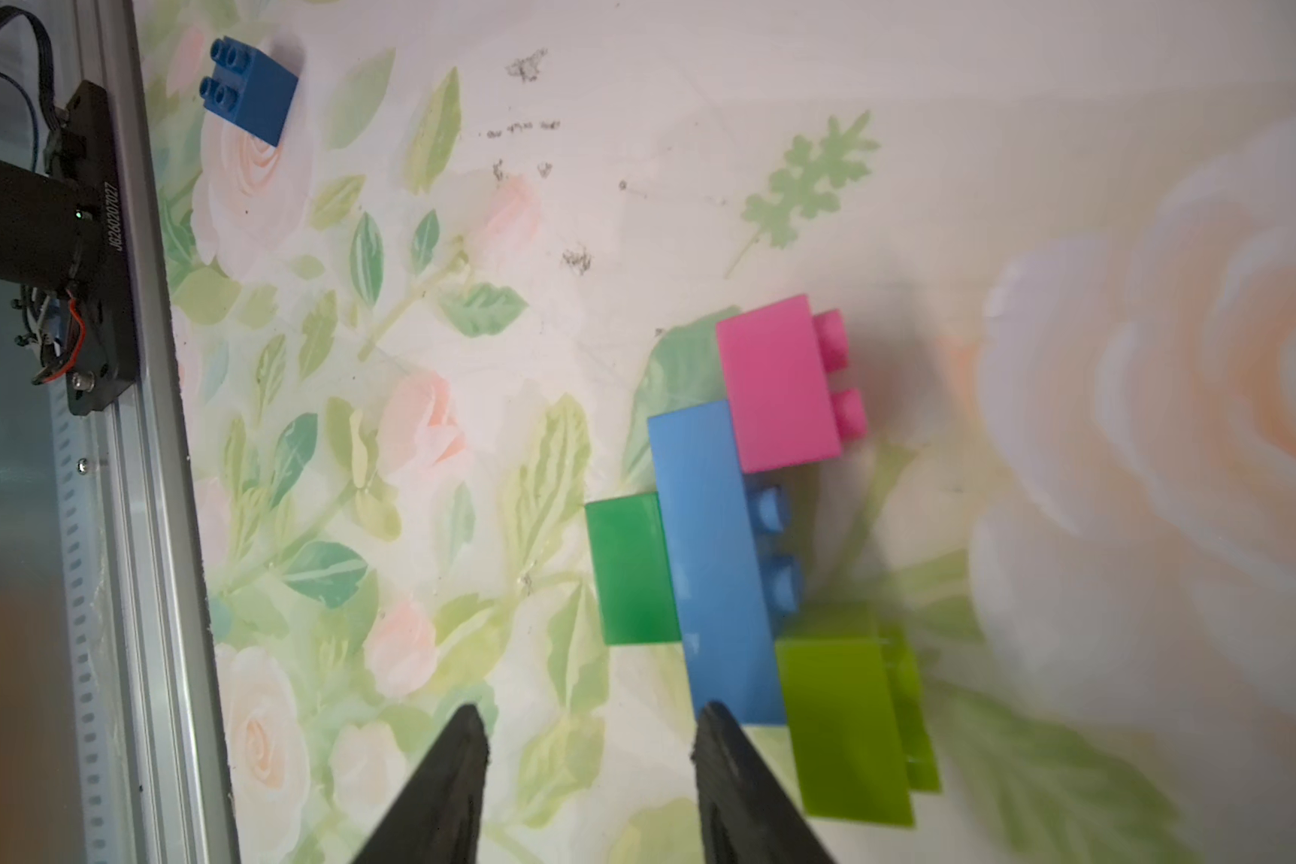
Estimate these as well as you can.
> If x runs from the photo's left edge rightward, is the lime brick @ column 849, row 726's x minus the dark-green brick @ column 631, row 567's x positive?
Yes
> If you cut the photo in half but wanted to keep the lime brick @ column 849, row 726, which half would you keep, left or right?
Right
